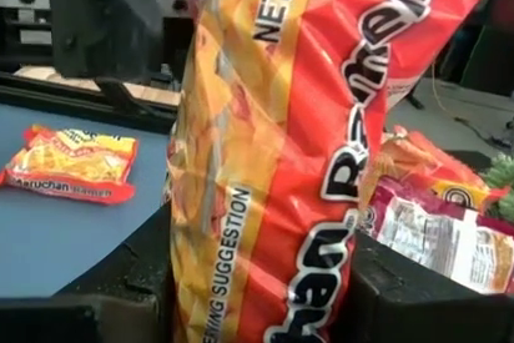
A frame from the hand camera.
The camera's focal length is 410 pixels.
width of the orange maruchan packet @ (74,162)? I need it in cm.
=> Roughly 11.2 cm
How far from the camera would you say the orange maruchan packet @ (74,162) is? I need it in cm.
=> Roughly 40.7 cm
